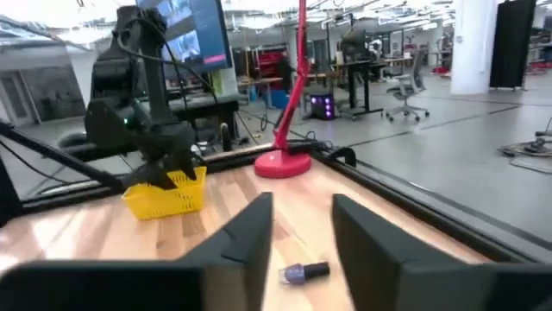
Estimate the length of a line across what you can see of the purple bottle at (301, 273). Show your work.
Real size ≈ 6.0 cm
Endpoints: (280, 275), (328, 272)
Apparent size = √((328 − 280)² + (275 − 272)²) = 48 px
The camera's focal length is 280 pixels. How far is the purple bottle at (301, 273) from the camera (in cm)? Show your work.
Distance from the camera = focal length × real size / apparent size = 280 × 6.0 / 48 = 35.0 cm
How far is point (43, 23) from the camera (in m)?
4.117
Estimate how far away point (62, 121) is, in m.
4.304
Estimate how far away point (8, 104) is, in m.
4.104
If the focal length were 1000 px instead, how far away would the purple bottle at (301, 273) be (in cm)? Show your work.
Distance from the camera = focal length × real size / apparent size = 1000 × 6.0 / 48 = 125.0 cm
